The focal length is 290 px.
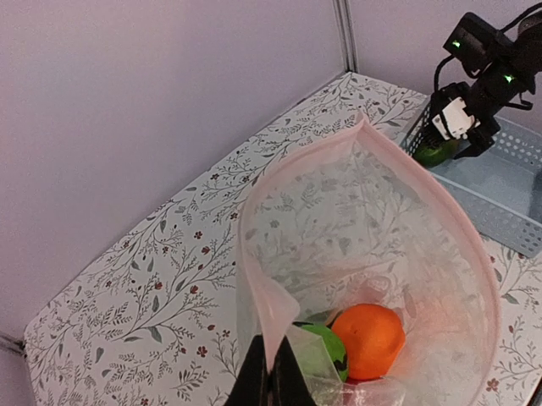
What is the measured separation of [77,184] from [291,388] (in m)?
0.542

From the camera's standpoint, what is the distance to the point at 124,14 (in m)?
0.370

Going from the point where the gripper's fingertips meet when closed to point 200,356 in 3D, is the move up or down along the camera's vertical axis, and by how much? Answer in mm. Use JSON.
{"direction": "down", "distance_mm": 173}

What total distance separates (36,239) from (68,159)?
17.9cm

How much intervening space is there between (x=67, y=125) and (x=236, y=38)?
0.367 meters

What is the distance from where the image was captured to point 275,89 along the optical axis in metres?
0.657

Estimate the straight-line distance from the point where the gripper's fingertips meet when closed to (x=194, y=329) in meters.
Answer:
0.353

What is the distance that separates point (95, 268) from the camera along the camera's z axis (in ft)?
1.738

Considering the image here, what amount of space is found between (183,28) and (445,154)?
52.0 centimetres

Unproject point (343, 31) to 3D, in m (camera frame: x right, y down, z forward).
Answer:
(0.209, -0.471, 0.697)

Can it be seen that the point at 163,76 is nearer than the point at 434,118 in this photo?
No

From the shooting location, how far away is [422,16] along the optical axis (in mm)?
509

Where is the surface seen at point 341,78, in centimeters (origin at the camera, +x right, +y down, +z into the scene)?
(20.2, -33.8, 73.6)

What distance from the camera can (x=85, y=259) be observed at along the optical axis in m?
0.531

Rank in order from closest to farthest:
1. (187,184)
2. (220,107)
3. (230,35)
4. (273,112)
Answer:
(230,35), (220,107), (187,184), (273,112)

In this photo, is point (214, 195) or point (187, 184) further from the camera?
point (187, 184)

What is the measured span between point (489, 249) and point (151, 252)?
581 millimetres

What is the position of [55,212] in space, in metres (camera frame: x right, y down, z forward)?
(-0.404, 0.024, 0.446)

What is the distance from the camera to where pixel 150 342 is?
396 millimetres

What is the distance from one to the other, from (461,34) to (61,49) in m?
0.585

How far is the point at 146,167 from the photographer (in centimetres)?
54.0

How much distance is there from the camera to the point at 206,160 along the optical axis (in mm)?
630

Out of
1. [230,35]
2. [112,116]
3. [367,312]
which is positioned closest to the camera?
[367,312]

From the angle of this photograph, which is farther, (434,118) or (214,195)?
(214,195)

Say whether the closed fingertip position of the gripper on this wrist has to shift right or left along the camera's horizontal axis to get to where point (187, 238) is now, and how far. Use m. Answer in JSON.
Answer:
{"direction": "left", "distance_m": 0.150}

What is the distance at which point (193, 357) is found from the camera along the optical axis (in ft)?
1.205

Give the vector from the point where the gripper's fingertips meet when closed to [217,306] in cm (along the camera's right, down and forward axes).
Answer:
(-7.8, 11.0, 31.9)
